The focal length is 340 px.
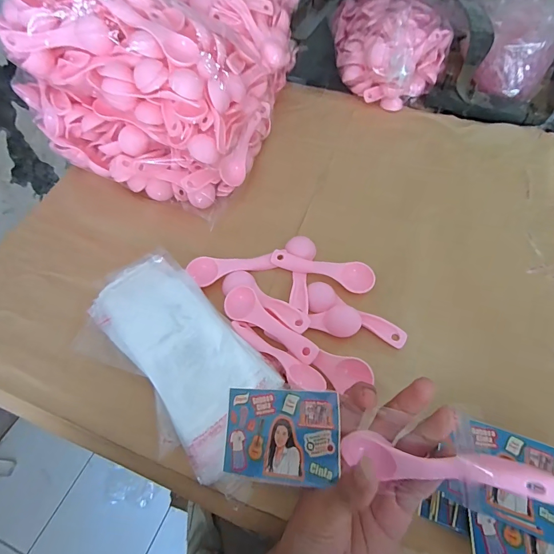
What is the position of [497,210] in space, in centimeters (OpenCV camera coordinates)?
(28.2, -8.5, 43.1)

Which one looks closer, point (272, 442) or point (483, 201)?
point (272, 442)

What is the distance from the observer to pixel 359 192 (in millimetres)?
449

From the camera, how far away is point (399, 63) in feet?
1.656

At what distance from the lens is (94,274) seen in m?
0.385

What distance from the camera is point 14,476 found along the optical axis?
1.066 meters

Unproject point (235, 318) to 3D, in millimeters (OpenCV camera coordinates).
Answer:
(-41, 42, 347)

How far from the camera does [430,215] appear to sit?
1.401 ft

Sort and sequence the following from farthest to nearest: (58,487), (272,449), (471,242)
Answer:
1. (58,487)
2. (471,242)
3. (272,449)

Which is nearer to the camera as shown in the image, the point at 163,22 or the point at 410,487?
the point at 410,487

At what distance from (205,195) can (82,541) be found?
3.637 feet

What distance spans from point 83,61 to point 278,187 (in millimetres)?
253

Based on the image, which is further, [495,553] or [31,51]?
[31,51]

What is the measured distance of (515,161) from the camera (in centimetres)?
48.8

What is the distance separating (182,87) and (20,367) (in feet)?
1.065

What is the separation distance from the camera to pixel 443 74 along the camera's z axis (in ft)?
1.823

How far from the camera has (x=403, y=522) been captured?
8.47 inches

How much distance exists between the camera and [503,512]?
0.777 feet

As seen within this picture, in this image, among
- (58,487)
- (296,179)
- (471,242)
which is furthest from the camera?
(58,487)

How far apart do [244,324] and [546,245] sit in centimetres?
36.6

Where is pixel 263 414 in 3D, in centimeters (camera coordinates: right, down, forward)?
(-1.0, 10.3, 25.5)

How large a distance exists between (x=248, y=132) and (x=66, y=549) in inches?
48.00

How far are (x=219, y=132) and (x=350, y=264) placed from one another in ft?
0.684
